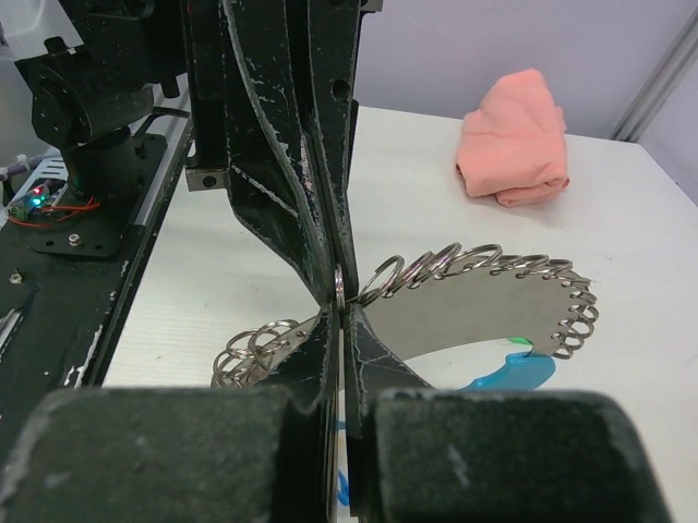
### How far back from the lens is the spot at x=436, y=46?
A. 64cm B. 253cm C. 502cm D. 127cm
A

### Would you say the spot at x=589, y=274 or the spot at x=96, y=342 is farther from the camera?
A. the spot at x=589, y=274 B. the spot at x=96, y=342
A

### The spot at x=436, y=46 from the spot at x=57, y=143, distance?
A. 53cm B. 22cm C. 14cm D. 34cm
A

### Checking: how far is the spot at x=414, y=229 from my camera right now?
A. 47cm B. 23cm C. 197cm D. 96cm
A

